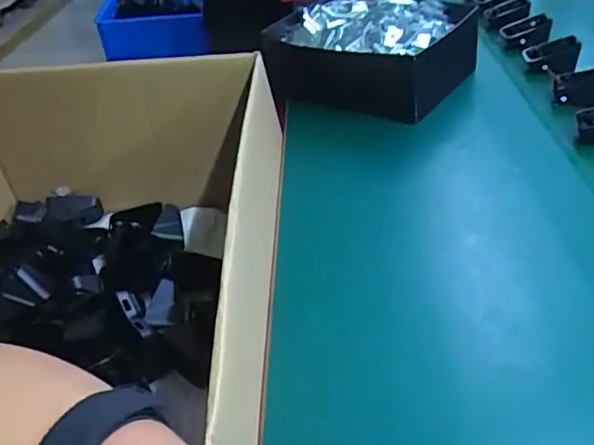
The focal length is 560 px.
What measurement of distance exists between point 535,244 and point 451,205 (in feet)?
0.306

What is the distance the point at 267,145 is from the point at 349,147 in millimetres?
97

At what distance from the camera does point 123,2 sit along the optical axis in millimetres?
2131

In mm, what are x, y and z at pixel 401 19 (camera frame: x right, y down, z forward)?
(139, -271, 749)

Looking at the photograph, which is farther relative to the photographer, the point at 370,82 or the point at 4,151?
the point at 4,151

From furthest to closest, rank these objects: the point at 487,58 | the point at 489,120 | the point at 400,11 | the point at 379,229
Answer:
the point at 487,58
the point at 400,11
the point at 489,120
the point at 379,229

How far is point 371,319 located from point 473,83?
17.58 inches

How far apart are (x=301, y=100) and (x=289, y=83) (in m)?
0.027

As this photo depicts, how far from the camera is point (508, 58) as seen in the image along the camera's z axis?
2.874 ft

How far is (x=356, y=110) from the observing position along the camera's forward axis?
0.716 m

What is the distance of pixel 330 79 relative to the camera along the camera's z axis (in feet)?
2.311

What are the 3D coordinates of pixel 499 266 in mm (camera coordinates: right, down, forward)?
(164, 36, 452)

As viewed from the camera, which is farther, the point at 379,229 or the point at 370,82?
the point at 370,82

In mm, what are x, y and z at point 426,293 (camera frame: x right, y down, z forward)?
(107, 59, 464)

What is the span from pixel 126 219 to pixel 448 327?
18.59 inches

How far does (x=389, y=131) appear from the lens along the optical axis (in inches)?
26.33

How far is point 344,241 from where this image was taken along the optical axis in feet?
1.832

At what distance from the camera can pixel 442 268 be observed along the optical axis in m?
0.478

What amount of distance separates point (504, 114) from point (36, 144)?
608 millimetres

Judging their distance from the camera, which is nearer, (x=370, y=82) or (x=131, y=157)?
(x=370, y=82)

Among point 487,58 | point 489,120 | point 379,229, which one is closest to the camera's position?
point 379,229

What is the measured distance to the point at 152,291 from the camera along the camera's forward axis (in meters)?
0.615

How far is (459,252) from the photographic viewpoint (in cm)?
48.3
